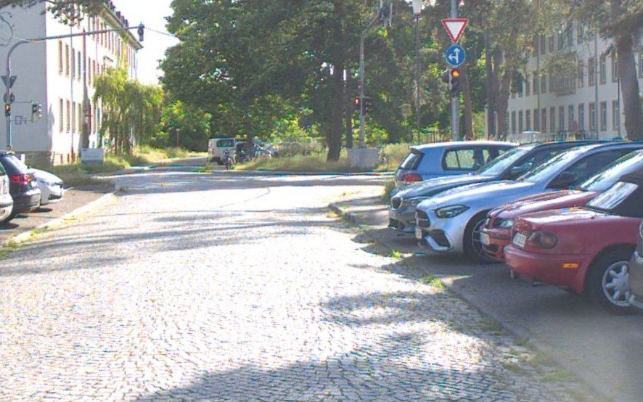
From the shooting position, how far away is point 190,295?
1154 centimetres

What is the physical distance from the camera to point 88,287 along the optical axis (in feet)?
40.4

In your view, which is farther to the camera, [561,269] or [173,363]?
[561,269]

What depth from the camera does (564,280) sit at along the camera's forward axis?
10.8m

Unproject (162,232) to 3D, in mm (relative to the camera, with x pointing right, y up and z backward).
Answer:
(-2718, -512, -19937)

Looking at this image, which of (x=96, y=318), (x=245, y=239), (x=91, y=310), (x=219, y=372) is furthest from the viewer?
(x=245, y=239)

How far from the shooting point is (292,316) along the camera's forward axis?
10403 millimetres

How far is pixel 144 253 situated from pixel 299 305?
560 cm

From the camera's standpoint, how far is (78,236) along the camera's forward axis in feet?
65.2

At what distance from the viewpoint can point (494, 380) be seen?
789cm

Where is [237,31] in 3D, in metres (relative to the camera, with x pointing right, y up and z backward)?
(-5.32, 10.26, -73.99)

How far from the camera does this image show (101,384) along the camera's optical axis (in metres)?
7.62

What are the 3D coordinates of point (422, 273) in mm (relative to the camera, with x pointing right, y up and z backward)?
(1236, -844, -14548)

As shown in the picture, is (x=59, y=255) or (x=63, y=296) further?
(x=59, y=255)

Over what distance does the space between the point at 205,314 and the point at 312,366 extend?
249 centimetres

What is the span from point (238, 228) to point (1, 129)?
50063mm

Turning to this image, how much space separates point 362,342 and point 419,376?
133 centimetres

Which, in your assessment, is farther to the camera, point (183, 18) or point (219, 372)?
point (183, 18)

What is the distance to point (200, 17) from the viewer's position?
252 feet

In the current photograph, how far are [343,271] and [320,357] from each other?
5.61 meters

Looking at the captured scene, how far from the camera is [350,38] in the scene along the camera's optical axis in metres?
61.0

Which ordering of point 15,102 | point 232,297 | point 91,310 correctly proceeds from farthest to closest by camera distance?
1. point 15,102
2. point 232,297
3. point 91,310

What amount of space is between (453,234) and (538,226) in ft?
13.7
